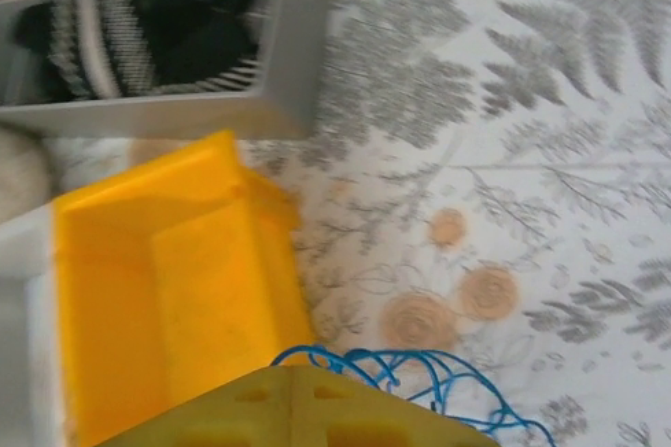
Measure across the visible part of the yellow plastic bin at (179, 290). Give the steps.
Real span: about 13.4 cm
Edge pixels: (60, 330), (289, 237)
Span in the image = sqrt((289 - 60)^2 + (330 - 237)^2) = 247 px
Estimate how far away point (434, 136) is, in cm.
30.3
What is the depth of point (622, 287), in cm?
24.7
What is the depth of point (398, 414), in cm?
7.2
